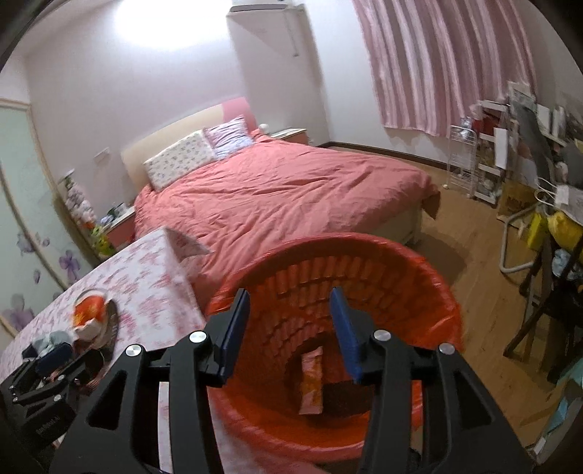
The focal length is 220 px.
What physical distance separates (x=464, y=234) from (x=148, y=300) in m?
1.566

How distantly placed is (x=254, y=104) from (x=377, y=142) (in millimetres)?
1516

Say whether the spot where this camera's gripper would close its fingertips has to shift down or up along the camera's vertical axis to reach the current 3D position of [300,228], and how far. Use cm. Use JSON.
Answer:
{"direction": "up", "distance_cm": 6.7}

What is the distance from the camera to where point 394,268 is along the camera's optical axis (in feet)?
0.853

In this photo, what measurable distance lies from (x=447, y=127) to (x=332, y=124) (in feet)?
5.369

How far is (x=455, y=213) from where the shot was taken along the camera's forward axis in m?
1.295

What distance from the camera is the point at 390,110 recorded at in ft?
6.395

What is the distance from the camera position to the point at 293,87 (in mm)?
2394

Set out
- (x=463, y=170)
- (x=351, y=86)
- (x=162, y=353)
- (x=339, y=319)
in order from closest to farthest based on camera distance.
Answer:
(x=162, y=353), (x=339, y=319), (x=463, y=170), (x=351, y=86)

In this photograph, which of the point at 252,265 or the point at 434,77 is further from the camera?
the point at 434,77

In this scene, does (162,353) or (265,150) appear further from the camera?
(265,150)

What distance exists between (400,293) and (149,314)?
34.0 cm

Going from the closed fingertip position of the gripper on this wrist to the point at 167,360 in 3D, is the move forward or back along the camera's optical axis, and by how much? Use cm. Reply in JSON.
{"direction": "back", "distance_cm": 6.9}

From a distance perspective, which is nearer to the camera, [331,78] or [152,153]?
[152,153]

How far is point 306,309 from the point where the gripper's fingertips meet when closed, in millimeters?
248

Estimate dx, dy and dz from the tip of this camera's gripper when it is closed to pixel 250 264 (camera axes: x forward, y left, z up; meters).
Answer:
(0.175, 0.058, 0.000)

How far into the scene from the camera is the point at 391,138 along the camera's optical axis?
2198mm

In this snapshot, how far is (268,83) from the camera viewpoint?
2.217 metres

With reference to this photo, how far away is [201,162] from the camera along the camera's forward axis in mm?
1916

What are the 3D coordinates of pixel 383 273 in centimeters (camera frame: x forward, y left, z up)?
(28.3, -12.3, -4.8)

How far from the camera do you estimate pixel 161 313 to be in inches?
9.90

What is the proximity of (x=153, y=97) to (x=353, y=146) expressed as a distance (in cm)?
248.3

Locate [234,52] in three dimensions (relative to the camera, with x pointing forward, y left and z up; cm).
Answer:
(183.8, 65.0, 208.8)

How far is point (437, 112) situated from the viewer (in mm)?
1474

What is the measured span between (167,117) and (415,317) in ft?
8.180

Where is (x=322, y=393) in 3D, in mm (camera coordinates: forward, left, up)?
(314, -52, -265)

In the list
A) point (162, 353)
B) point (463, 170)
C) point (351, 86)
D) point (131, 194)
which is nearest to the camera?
point (162, 353)
